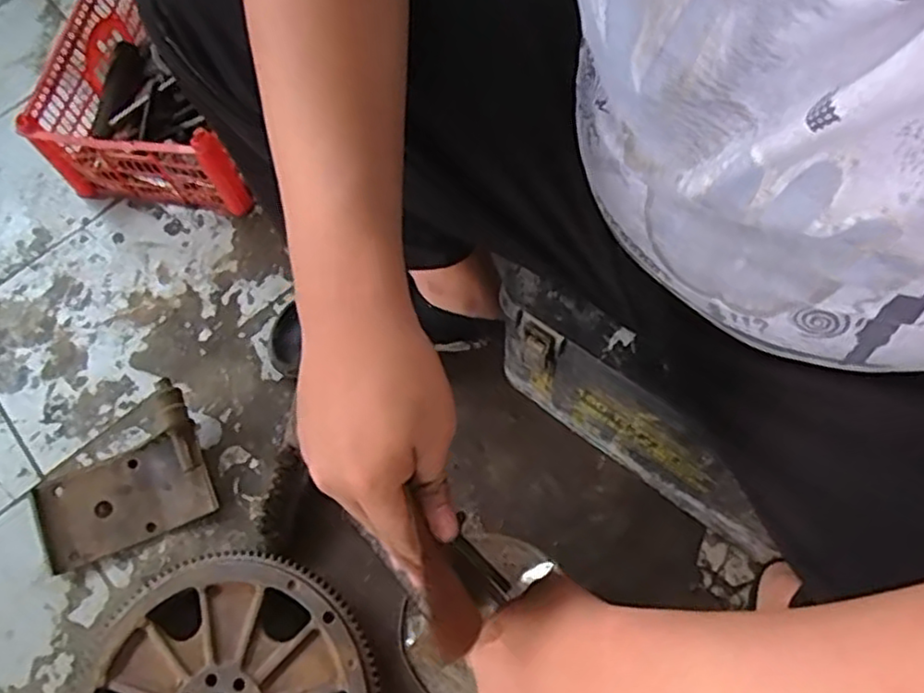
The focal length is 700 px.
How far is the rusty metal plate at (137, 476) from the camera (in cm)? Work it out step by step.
Endpoints: (32, 510), (199, 443)
Actual size ≈ 21.2 cm
Size in the image = sqrt((199 - 32)^2 + (510 - 443)^2) = 180 px
Distance from the camera = focal length * actual size / size in the image = 700 * 21.2 / 180 = 82.4 cm
